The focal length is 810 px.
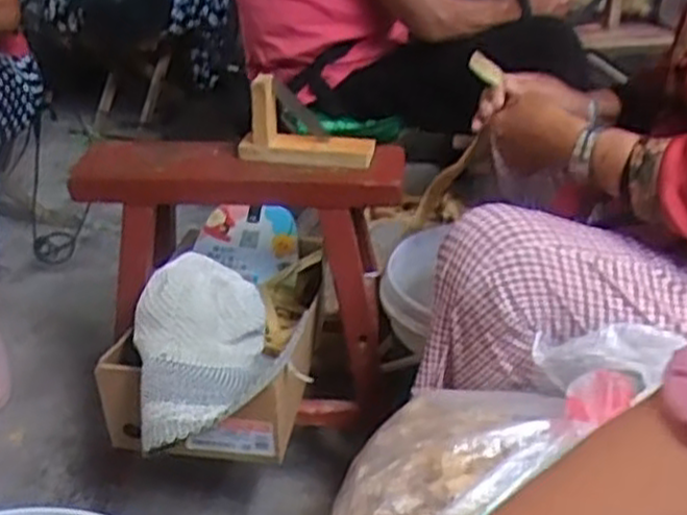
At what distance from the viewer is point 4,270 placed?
5.432 ft

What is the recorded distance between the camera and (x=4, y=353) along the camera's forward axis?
51.87 inches

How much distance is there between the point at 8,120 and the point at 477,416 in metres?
1.05

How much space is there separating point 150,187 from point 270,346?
25.5cm

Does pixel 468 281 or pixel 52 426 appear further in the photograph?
pixel 52 426

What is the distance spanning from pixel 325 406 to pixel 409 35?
753 mm

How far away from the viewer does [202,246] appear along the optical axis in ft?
3.92

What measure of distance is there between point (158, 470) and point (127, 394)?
25.6 centimetres

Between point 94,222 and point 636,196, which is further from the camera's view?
point 94,222

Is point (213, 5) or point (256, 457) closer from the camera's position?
point (256, 457)

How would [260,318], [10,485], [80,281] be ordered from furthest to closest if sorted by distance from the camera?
[80,281] → [10,485] → [260,318]

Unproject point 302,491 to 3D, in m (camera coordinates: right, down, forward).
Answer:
(-0.054, 0.312, 1.074)

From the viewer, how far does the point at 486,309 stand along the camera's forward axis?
77.5cm

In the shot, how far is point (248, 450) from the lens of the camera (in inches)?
36.33

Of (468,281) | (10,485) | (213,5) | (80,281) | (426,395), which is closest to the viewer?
(468,281)

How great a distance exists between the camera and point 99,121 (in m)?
2.31

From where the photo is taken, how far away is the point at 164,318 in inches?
33.02

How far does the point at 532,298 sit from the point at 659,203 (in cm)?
15.3

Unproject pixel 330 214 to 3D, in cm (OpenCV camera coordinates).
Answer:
(-1.5, -5.1, 94.5)

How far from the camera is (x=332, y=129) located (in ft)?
4.89

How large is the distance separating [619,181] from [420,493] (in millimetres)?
406

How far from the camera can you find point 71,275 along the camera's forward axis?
1688mm

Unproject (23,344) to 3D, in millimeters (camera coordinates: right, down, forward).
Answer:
(-565, 154, 1398)
